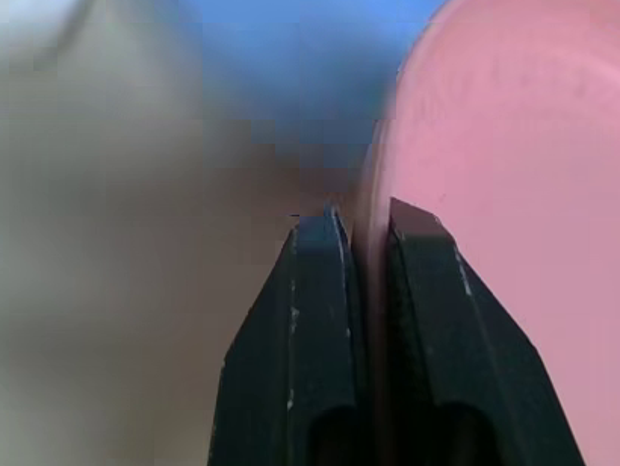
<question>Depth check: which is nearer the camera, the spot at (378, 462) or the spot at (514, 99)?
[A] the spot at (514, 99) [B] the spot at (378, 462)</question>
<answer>[B] the spot at (378, 462)</answer>
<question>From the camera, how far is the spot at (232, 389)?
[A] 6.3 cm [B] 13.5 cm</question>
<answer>[A] 6.3 cm</answer>
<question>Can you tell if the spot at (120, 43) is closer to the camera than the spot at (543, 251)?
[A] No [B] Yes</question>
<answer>[A] No</answer>
